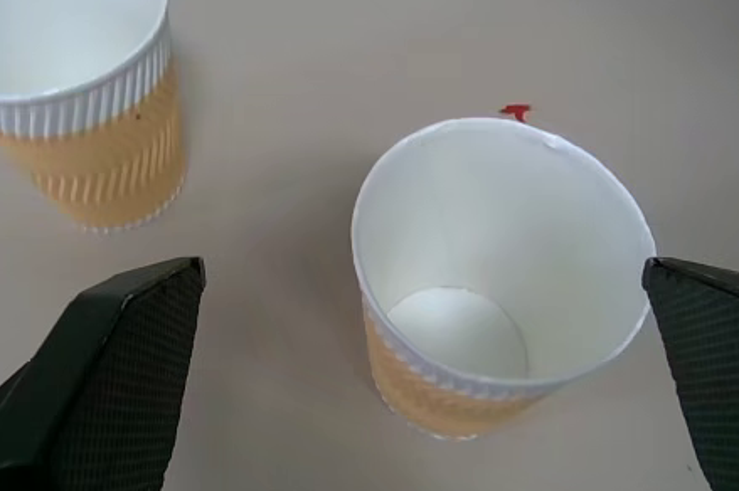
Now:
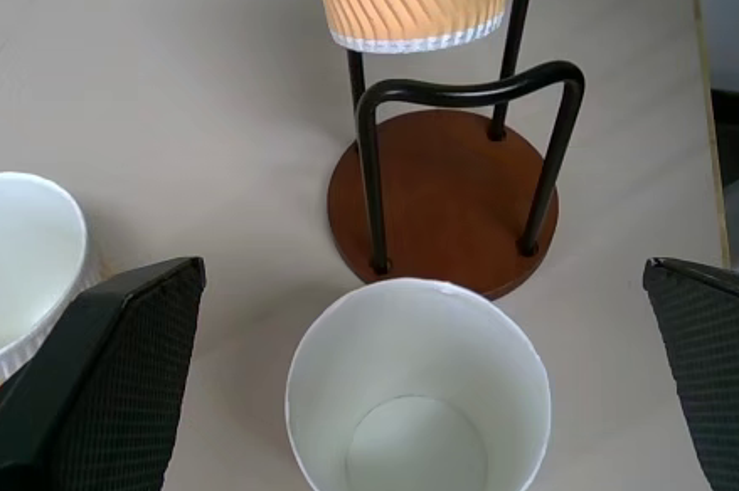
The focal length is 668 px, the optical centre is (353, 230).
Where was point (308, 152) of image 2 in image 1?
[398, 30]
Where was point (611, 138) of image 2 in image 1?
[722, 93]
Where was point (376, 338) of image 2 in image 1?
[455, 195]
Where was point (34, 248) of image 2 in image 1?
[99, 29]
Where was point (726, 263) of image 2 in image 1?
out of view
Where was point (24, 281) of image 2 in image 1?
[77, 68]
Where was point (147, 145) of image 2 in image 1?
out of view
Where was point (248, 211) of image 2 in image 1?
[322, 72]
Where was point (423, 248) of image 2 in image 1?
hidden
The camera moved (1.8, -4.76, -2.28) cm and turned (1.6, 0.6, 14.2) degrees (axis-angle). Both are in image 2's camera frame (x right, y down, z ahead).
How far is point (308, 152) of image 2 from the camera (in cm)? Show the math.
Same point in image 1: (398, 30)
Lens distortion: small
Corrected for the turn = (398, 30) rotated by (-1.6, -0.6, -14.2) degrees = (343, 46)
Disparity in y = 46 − 152 = -106 px
Pixels from centre = 46 − 230 = -184 px
Depth = (focal length × move down − pixels from centre × move ahead) / disparity = (668 × (-4.76) − (-184) × (-2.28)) / (-106) = (-3179.68 − 419.52) / (-106) = -3599.2 / (-106) = 34.0 cm
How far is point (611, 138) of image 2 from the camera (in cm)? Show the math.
Same point in image 1: (722, 93)
Lens distortion: small
Corrected for the turn = (722, 93) rotated by (-1.6, -0.6, -14.2) degrees = (668, 29)
Disparity in y = 29 − 138 = -109 px
Pixels from centre = 29 − 230 = -201 px
Depth = (focal length × move down − pixels from centre × move ahead) / disparity = (668 × (-4.76) − (-201) × (-2.28)) / (-109) = (-3179.68 − 458.28) / (-109) = -3637.96 / (-109) = 33.4 cm
